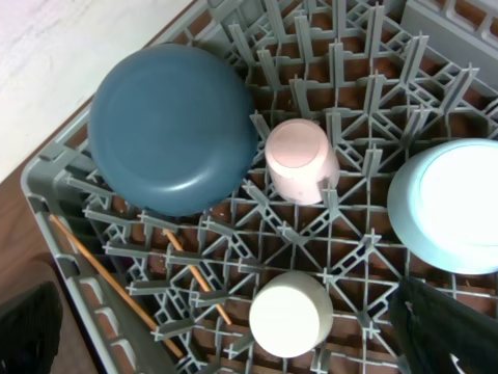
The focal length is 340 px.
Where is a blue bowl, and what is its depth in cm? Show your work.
Location: (172, 133)
Edge pixels: (91, 113), (255, 146)
Span in pixels = √((255 − 91)² + (146 − 113)²) = 167 px
True span ≈ 18.2 cm
Depth = focal length × true span ÷ span in pixels = 340 × 18.2 ÷ 167 = 37.1 cm
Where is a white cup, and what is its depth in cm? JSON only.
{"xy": [292, 305], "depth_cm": 27.3}
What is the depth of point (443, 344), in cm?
7.6
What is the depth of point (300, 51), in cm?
40.5
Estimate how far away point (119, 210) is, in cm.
46.6
